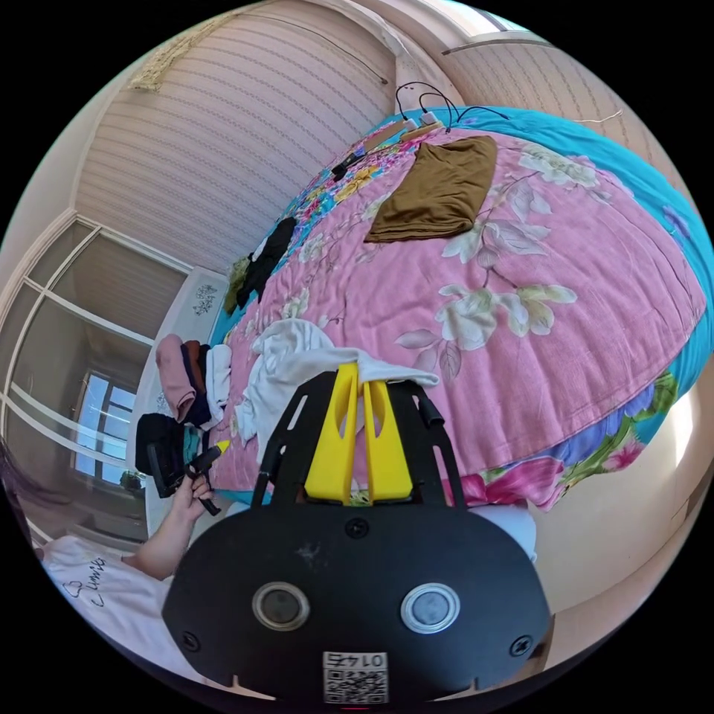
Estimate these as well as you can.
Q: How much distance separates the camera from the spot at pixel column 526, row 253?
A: 0.162 m
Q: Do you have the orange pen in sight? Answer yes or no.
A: No
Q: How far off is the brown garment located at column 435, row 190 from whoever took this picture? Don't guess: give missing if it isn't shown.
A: 0.278 m
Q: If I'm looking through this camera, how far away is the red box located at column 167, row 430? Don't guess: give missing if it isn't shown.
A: missing
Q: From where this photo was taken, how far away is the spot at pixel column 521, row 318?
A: 0.157 m
